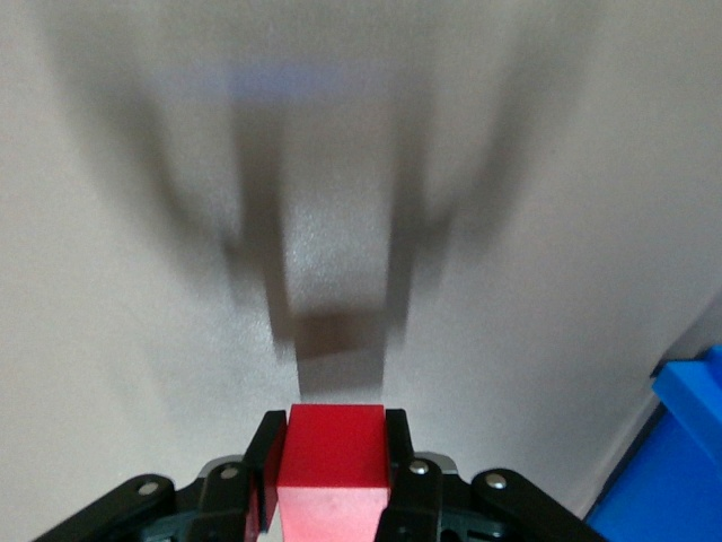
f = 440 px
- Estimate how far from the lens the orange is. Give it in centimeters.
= not in frame
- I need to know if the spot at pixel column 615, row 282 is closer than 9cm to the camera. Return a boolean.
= false
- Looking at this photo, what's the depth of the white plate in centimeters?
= not visible
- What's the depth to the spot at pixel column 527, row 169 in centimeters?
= 13.8
